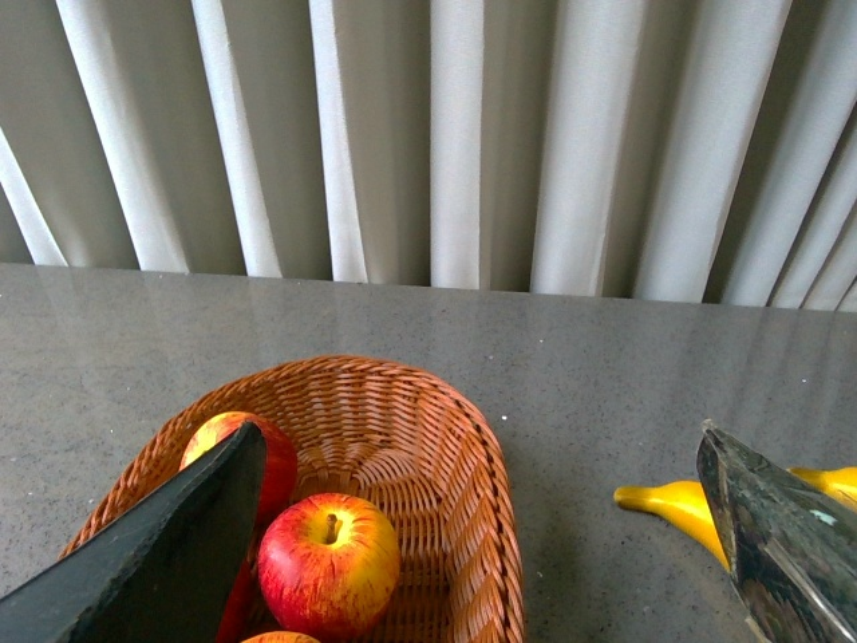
Query: By how much, and which way, is the red apple at x=328, y=552 off to the side of the gripper in centimeters? Answer in a sentence.
Result: For the fingers to line up with the red apple at x=328, y=552, the hand should shift 5.7 centimetres left.
Query: Test item: indicate whether the banana basket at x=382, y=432 is located left or right of the gripper. Answer in a sentence.
Result: With respect to the fingers, the banana basket is located on the left.
Query: Along the gripper's axis, how far is the banana basket ahead of the jaws in centimeters? Answer in a sentence.
Result: The approach-axis offset between the TCP and the banana basket is 24.9 centimetres.
Query: How far from the camera would you say the red apple at x=328, y=552 is in centimeters? Answer in a sentence.
Result: The z-distance from the camera to the red apple at x=328, y=552 is 26.1 centimetres.
